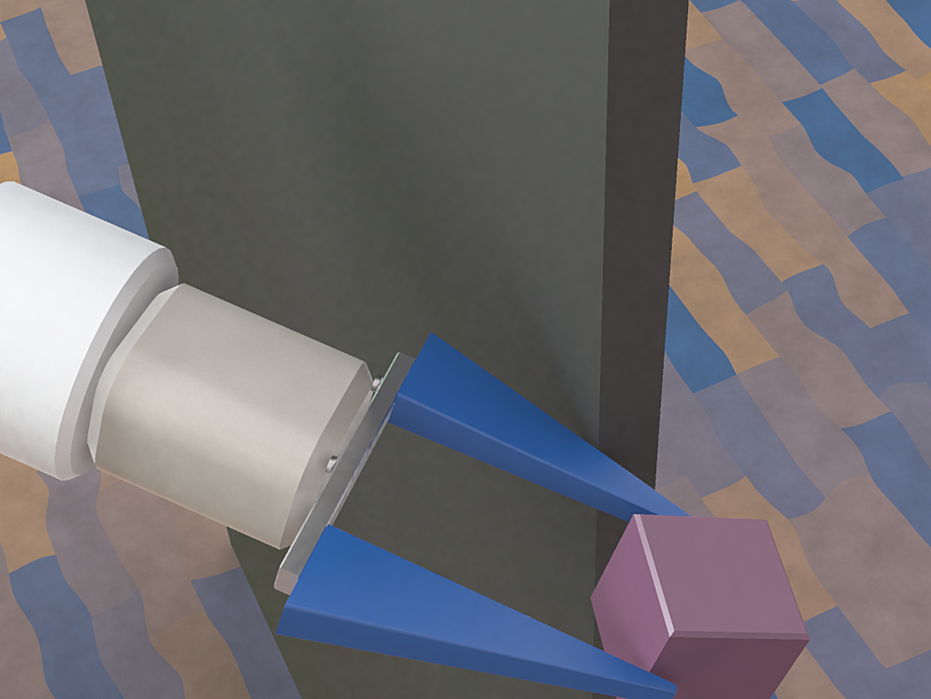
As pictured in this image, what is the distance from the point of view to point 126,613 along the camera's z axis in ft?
5.780

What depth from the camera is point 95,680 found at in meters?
1.714

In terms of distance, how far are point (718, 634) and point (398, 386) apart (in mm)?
116

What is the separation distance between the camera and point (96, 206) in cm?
214.5

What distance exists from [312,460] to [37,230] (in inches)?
3.70

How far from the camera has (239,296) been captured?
1.066 m

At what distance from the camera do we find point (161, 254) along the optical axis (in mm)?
462

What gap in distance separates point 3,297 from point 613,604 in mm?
180

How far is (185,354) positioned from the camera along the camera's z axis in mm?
449

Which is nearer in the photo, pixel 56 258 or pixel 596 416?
pixel 56 258

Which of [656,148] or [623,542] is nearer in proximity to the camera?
[656,148]

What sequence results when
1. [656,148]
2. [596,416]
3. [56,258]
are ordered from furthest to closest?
1. [596,416]
2. [56,258]
3. [656,148]

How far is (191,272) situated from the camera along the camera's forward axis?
1257 mm

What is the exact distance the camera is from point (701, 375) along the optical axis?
6.328 ft

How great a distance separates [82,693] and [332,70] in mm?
1214

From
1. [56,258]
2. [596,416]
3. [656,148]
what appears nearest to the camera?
[656,148]

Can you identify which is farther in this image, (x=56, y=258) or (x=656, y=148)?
(x=56, y=258)

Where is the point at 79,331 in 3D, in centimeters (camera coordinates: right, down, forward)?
(-9.8, -0.5, 43.7)

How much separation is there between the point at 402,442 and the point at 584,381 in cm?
28.2

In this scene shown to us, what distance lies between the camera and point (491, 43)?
0.450 m

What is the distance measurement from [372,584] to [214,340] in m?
0.079

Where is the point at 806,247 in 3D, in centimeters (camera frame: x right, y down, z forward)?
(40.7, -12.2, 204.7)

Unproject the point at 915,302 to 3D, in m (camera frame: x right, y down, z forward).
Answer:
(0.520, -0.054, 1.984)
